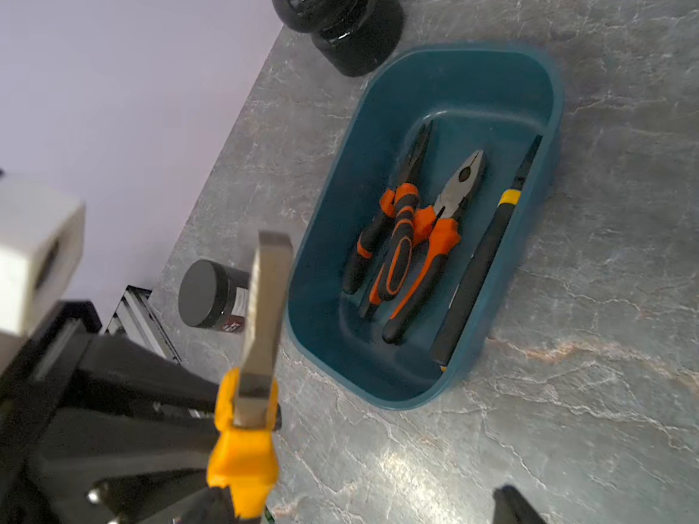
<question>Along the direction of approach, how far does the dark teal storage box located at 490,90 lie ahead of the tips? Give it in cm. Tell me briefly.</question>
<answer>Approximately 28.2 cm.</answer>
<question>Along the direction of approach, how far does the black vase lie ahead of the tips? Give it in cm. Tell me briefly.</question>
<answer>Approximately 35.7 cm.</answer>
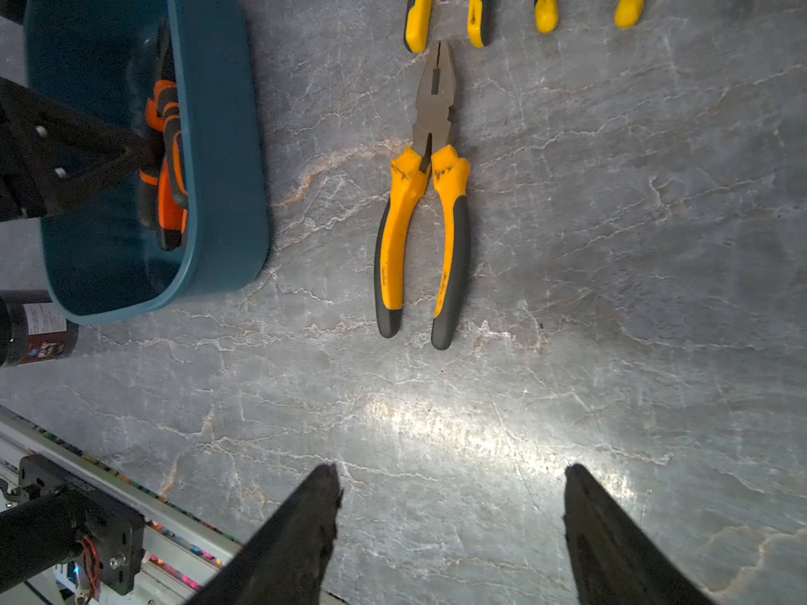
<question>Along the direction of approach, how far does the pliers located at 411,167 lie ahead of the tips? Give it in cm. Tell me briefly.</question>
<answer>Approximately 14.4 cm.</answer>
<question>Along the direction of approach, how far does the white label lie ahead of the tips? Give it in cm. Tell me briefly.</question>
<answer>Approximately 21.4 cm.</answer>
